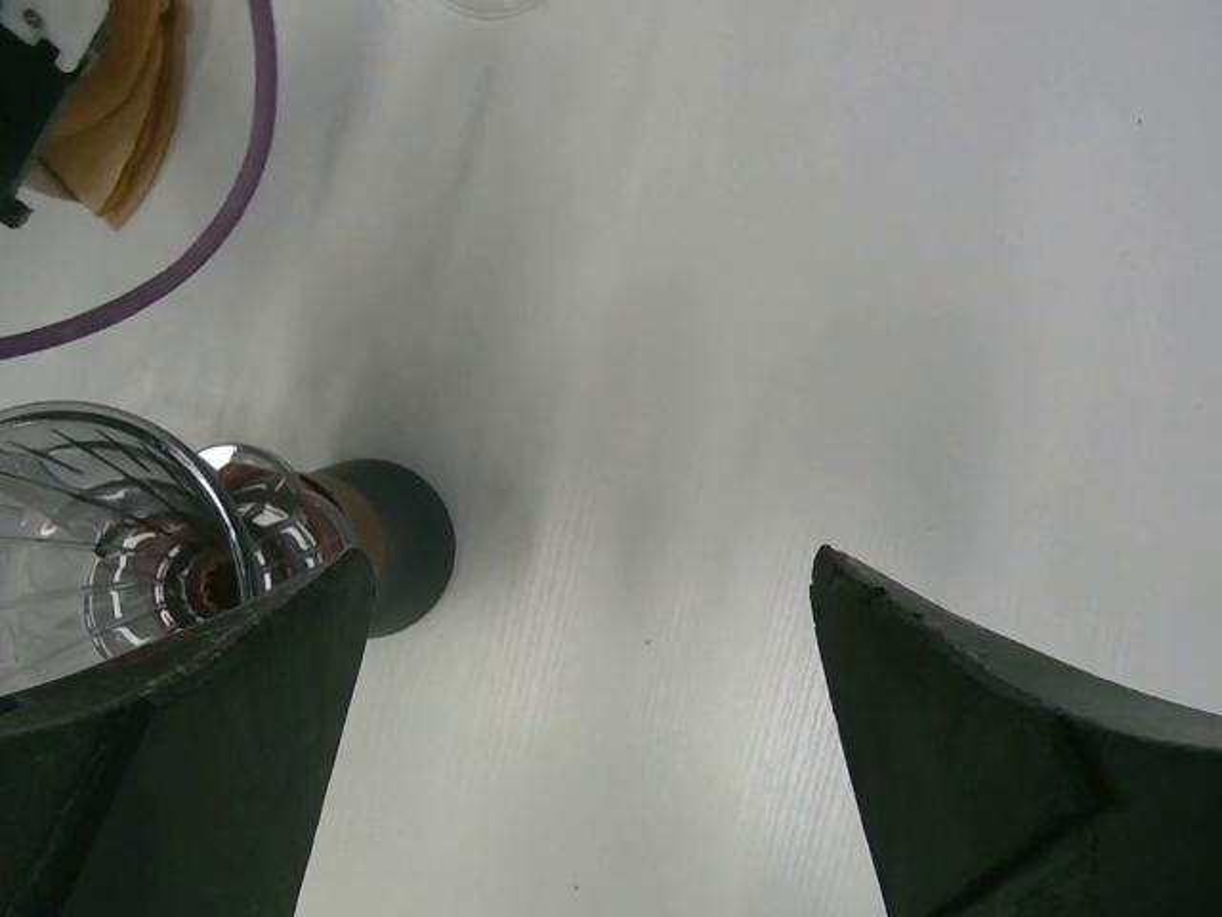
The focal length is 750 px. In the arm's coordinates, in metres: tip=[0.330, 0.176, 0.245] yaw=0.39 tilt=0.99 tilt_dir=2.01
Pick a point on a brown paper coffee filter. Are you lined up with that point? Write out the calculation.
Brown paper coffee filter: pixel (107, 85)
Going straight down, the gripper lands at: (637, 558)
Gap right in the picture: about -0.268 m
Gap up in the picture: about 0.238 m
Picture right, in the arm's axes = (cos(yaw), sin(yaw)) = (cos(0.39), sin(0.39)) = (0.925, 0.380)
Picture up, in the arm's axes = (-sin(yaw), cos(yaw)) = (-0.380, 0.925)
Move = gap right * picture right + gap up * picture up = -0.268 * (0.925, 0.380) + 0.238 * (-0.380, 0.925) = (-0.338, 0.118) m
Goal = tip + move = (0.330, 0.176) + (-0.338, 0.118) = (-0.008, 0.294) m
Distance to move = sqrt((-0.338)^2 + 0.118^2) = 0.358 m
Lined up (within 0.02 m)? 0.358 >= 0.02, so no
